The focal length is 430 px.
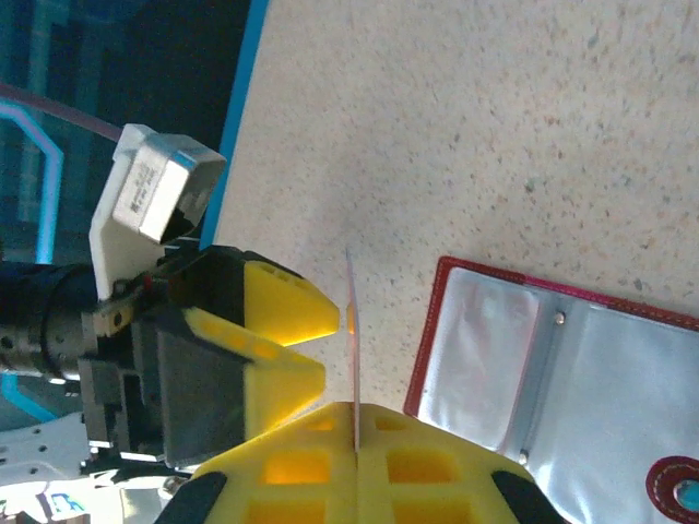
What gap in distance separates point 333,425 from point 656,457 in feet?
0.500

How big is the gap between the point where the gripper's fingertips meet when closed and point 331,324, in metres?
0.154

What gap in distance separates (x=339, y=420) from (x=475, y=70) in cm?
24.6

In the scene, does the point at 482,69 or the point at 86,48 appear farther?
the point at 86,48

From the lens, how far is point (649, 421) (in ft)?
0.546

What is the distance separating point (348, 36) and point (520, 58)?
0.647ft

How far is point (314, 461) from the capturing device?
0.232 ft

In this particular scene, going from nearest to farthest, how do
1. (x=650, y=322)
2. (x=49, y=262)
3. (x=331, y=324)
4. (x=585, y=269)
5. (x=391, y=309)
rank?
1. (x=650, y=322)
2. (x=585, y=269)
3. (x=331, y=324)
4. (x=391, y=309)
5. (x=49, y=262)

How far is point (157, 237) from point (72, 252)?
586mm

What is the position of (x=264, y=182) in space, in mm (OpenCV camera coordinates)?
(-102, -98, 504)

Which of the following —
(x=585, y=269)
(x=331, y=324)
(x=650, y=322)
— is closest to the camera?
(x=650, y=322)

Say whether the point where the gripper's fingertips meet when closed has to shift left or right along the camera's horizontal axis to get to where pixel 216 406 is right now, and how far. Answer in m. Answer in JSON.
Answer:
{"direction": "left", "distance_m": 0.052}

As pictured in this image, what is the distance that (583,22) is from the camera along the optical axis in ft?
0.680

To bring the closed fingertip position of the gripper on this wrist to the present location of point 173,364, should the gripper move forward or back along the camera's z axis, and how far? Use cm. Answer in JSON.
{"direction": "forward", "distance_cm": 6.5}

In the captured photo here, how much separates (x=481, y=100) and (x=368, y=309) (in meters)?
0.162

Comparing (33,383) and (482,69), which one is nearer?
(482,69)

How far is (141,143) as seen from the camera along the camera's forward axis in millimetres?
170

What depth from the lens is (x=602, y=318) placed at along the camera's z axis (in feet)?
0.607

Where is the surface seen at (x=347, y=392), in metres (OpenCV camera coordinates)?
(-0.003, 0.099, 0.335)

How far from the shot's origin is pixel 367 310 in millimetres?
325

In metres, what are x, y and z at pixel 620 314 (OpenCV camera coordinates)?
(0.114, 0.021, 0.180)

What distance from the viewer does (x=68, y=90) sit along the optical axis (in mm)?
577

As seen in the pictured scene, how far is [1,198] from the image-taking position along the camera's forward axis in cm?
58.4

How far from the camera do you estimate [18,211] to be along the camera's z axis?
598mm

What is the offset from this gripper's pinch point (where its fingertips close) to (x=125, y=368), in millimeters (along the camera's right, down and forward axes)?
(-90, 5, 73)

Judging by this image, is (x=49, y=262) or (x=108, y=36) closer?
(x=108, y=36)

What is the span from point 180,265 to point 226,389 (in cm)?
8.3
